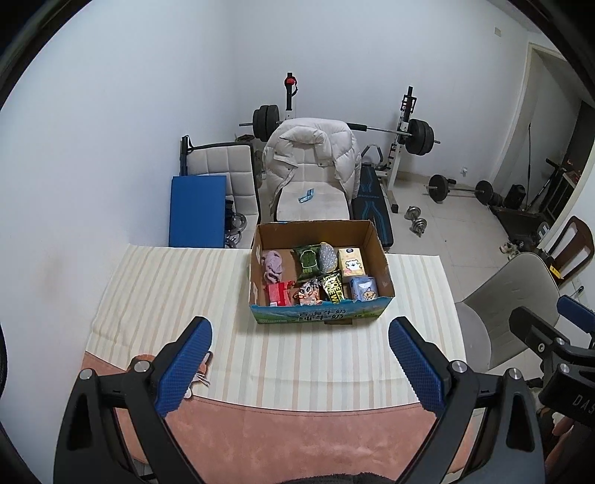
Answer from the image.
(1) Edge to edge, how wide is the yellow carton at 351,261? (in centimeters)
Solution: That'd be about 6.6 centimeters.
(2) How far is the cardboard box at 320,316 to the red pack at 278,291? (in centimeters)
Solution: Roughly 12.2 centimeters in a straight line.
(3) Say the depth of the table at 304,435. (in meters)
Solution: Around 0.380 meters.
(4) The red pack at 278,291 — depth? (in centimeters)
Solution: Approximately 56.5 centimeters.
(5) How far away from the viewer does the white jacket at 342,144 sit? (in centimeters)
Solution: Estimated at 122.4 centimeters.
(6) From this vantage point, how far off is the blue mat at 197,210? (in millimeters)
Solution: It's roughly 1020 millimeters from the lens.
